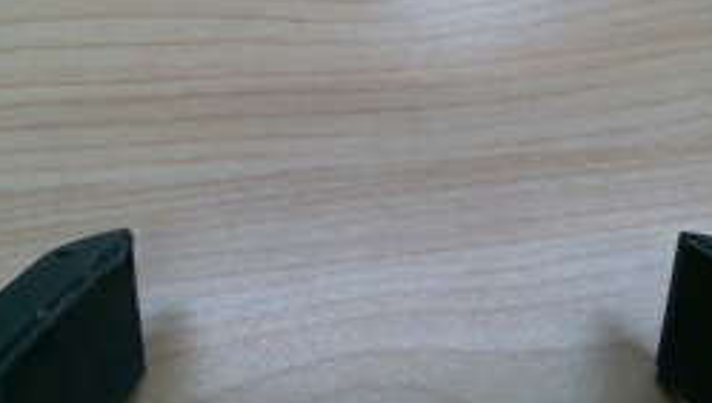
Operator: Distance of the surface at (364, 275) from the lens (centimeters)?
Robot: approx. 10.8 centimeters
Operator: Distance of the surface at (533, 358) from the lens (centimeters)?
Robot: approx. 10.1 centimeters
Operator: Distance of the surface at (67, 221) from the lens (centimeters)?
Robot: approx. 11.1 centimeters
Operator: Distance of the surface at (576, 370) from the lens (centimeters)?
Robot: approx. 10.0 centimeters
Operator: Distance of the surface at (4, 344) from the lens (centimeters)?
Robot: approx. 6.1 centimeters
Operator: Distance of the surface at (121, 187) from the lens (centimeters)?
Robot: approx. 11.5 centimeters
